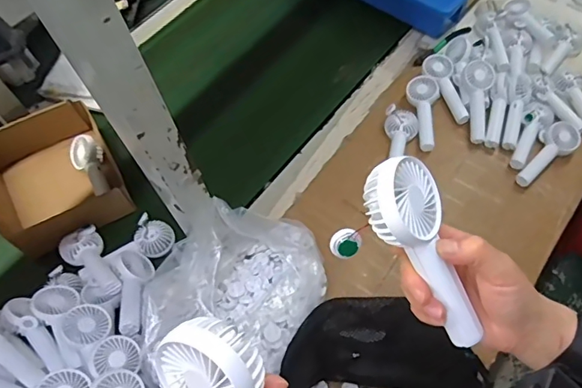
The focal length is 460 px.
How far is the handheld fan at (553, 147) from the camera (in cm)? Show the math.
Edges: (516, 182), (579, 130)
Actual size: about 14.0 cm
Size in the image = sqrt((579 - 516)^2 + (182 - 130)^2) = 82 px
Depth = focal length * actual size / size in the image = 460 * 14.0 / 82 = 78.5 cm
